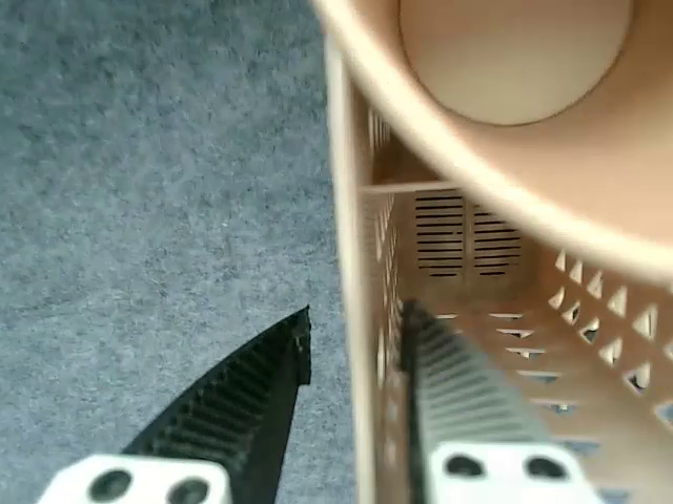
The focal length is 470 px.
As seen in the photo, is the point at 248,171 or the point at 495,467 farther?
the point at 248,171

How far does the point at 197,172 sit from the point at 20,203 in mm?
88

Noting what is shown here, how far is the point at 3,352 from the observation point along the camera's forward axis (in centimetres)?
24.7

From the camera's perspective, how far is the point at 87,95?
216 millimetres

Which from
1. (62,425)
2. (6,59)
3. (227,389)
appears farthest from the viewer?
(62,425)

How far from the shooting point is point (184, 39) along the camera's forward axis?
20.9 cm

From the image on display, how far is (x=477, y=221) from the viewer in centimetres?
21.9

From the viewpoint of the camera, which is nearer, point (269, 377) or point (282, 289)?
point (269, 377)

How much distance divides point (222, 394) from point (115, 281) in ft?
0.543

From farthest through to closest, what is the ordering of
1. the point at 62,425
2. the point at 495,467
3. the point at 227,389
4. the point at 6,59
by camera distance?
the point at 62,425 → the point at 6,59 → the point at 227,389 → the point at 495,467

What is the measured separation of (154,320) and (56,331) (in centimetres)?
5.1

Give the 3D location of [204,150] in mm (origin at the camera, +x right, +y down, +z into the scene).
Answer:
(-61, -46, 219)

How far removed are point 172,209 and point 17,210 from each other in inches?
3.00

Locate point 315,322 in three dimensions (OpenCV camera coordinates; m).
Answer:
(-0.010, 0.036, 0.235)

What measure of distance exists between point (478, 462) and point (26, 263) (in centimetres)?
23.9

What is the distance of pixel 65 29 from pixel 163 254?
0.108 metres

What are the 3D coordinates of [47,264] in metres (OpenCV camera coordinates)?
(-0.141, 0.006, 0.234)

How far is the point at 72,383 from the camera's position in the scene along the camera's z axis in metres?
0.249

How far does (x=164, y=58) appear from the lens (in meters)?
0.211

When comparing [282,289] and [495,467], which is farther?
[282,289]

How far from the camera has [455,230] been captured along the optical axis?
0.222 meters

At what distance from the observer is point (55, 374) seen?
24.8cm

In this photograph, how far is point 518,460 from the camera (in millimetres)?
74
